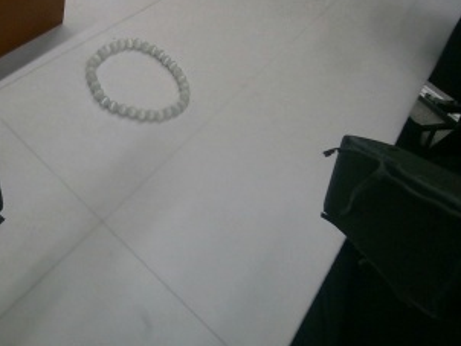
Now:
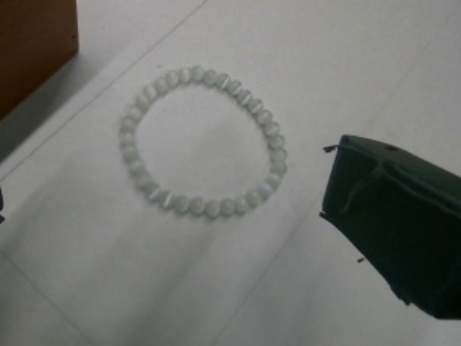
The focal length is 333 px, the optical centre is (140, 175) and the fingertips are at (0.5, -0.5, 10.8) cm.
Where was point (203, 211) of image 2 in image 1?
[135, 115]
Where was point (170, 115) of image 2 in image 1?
[118, 64]
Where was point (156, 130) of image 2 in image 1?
[109, 71]
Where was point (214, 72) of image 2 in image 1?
[147, 43]
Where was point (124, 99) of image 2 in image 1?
[90, 51]
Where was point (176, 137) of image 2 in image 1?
[121, 75]
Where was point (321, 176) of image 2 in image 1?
[210, 109]
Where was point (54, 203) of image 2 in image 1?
[39, 100]
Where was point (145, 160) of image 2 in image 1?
[100, 82]
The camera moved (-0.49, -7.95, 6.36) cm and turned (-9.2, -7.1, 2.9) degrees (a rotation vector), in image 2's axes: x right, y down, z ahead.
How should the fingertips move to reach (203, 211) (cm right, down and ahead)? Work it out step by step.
In image 1: (135, 115)
Lens distortion: small
Without the rotation = (135, 115) rotated by (9.2, 7.1, -2.9) degrees = (173, 56)
Parallax in y = 56 - 211 = -155 px
Pixels from centre = 56 - 175 = -119 px
Depth = (focal length * move down - pixels from centre * move ahead) / parallax = (333 * (-7.95) - (-119) * 6.36) / (-155) = (-2647.35 - (-756.84)) / (-155) = -1890.51 / (-155) = 12.2 cm
Right of the camera = (x - centre x) * depth / focal length = (203 - 140) * 12.2 / 333 = 2.3 cm
Down from the camera = (y - centre y) * depth / focal length = (211 - 175) * 12.2 / 333 = 1.3 cm
Offset = (right, down, depth) - fingertips = (2.3, 1.3, 12.2) - (0.5, -0.5, 10.8) = (1.8, 1.8, 1.4) cm
Between the fingers? no
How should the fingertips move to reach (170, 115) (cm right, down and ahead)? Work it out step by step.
In image 1: (118, 64)
Lens distortion: small
Without the rotation = (118, 64) rotated by (9.2, 7.1, -2.9) degrees = (152, 1)
Parallax in y = 1 - 115 = -114 px
Pixels from centre = 1 - 175 = -174 px
Depth = (focal length * move down - pixels from centre * move ahead) / parallax = (333 * (-7.95) - (-174) * 6.36) / (-114) = (-2647.35 - (-1106.64)) / (-114) = -1540.71 / (-114) = 13.5 cm
Right of the camera = (x - centre x) * depth / focal length = (170 - 140) * 13.5 / 333 = 1.2 cm
Down from the camera = (y - centre y) * depth / focal length = (115 - 175) * 13.5 / 333 = -2.4 cm
Offset = (right, down, depth) - fingertips = (1.2, -2.4, 13.5) - (0.5, -0.5, 10.8) = (0.7, -1.9, 2.7) cm
Between the fingers? no
